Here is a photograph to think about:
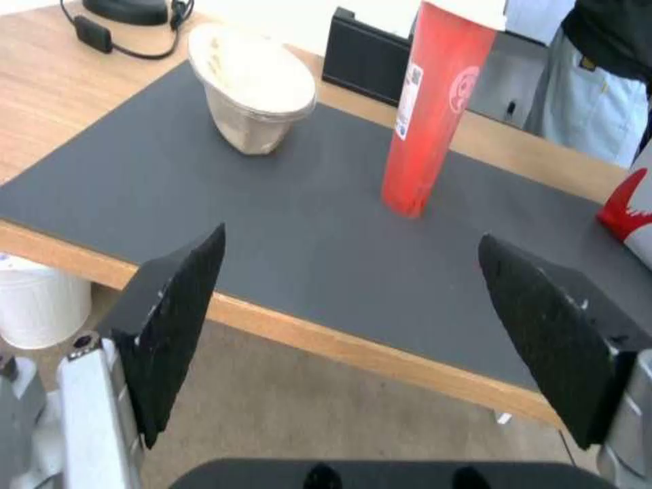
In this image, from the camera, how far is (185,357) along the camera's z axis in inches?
4.00

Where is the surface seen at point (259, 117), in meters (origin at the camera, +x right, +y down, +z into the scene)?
(-0.064, -0.096, 0.335)

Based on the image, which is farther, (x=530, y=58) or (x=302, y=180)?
(x=530, y=58)

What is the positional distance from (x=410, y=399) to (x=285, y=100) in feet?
3.454

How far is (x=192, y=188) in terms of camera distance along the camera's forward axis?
332 millimetres

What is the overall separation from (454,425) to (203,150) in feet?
3.860

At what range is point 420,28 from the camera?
0.320 m

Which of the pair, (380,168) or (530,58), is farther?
(530,58)

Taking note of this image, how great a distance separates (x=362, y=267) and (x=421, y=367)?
0.089 m

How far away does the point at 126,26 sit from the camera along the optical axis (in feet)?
1.906

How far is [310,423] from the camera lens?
3.540 ft

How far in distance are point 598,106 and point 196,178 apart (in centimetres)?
125.7

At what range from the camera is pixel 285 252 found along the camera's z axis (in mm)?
307

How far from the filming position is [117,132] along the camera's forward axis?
36.0 cm

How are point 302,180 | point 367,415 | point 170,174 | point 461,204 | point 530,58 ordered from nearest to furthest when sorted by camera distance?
point 170,174
point 302,180
point 461,204
point 367,415
point 530,58

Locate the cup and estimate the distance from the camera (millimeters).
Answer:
(435, 108), 333 millimeters

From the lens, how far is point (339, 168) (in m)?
0.438

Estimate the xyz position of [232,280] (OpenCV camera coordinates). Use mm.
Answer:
(-73, 22, 269)
